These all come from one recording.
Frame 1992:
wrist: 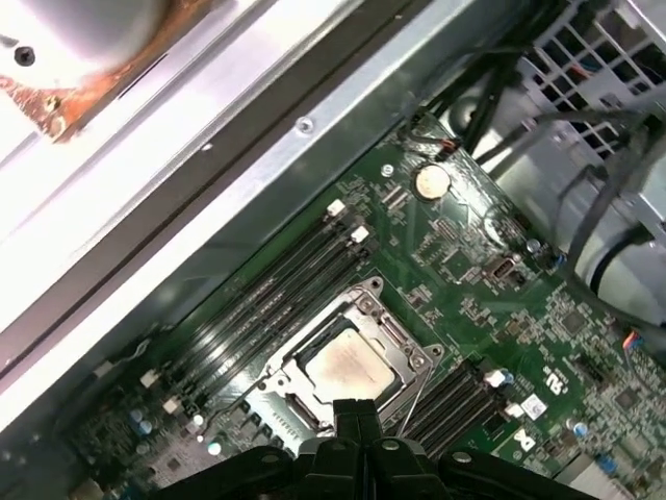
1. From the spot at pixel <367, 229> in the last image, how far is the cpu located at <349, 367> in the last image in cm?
8.3
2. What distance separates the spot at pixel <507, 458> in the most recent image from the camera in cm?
25.4
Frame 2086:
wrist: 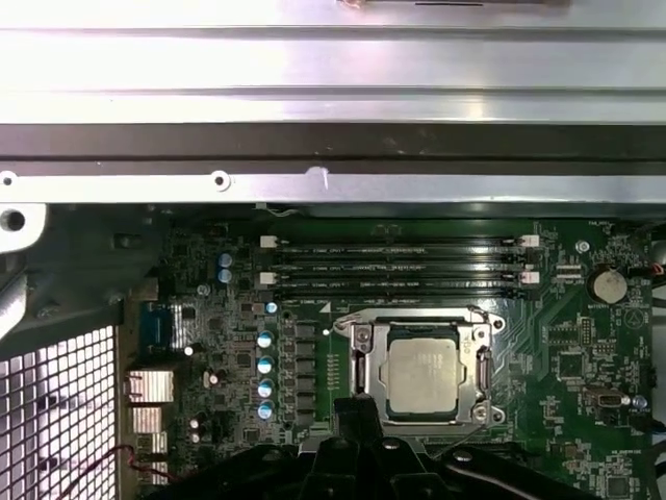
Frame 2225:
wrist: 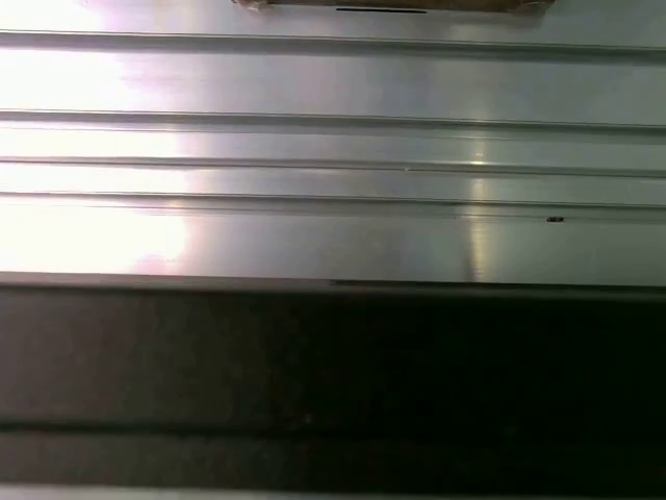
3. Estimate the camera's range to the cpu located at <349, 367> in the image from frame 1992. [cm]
24.6
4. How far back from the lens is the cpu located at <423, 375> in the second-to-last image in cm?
23.8
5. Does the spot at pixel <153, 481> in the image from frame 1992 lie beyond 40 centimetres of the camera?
No
